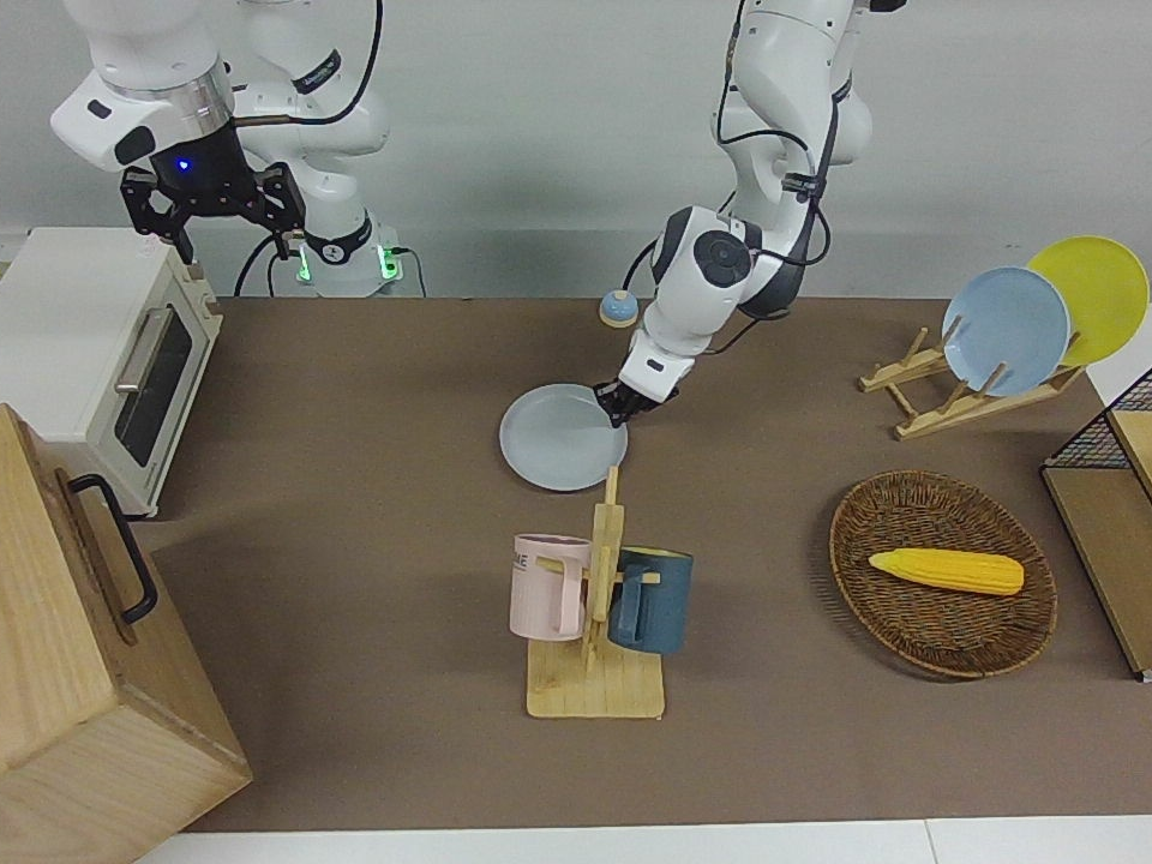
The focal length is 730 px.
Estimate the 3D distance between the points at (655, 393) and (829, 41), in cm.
42.9
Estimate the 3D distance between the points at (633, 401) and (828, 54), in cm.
47.0
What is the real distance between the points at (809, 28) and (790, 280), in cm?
26.8
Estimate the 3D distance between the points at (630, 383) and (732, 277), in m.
0.175
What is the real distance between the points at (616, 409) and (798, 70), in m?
0.472
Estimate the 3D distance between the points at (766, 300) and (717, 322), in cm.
9.6
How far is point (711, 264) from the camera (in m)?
0.793
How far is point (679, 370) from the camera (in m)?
0.894
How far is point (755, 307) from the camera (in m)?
0.911
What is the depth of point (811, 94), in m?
0.820
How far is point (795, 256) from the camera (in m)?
0.879
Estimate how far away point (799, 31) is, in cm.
78.9
